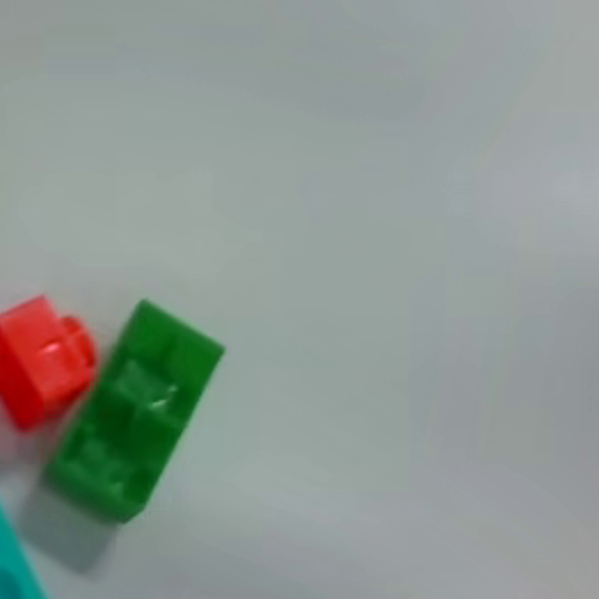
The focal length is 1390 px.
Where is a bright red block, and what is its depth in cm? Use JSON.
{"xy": [37, 355], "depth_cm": 20.8}
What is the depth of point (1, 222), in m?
0.230
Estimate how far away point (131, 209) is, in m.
0.238
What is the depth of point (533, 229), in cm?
26.1
